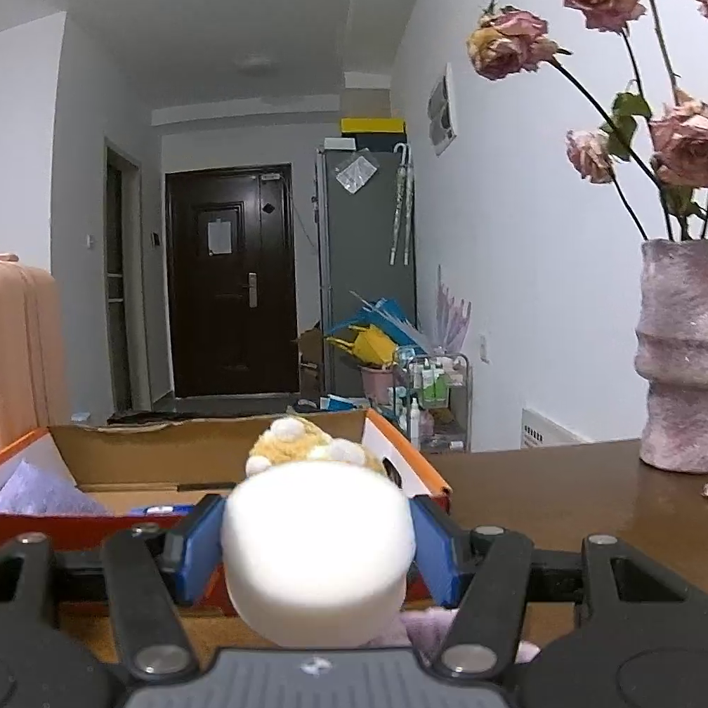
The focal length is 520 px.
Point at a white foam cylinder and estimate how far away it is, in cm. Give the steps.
Location: (318, 539)
Opposite edges: (223, 554), (413, 554)
Size in the image = 413 - 223 = 190 px
True size ≈ 4.7 cm
Distance from the camera = focal length × true size / size in the image = 520 × 4.7 / 190 = 12.9 cm
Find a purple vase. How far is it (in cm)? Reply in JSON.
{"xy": [693, 283], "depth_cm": 40.0}
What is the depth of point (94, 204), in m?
2.979
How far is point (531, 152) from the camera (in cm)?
124.9
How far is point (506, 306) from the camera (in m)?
1.571
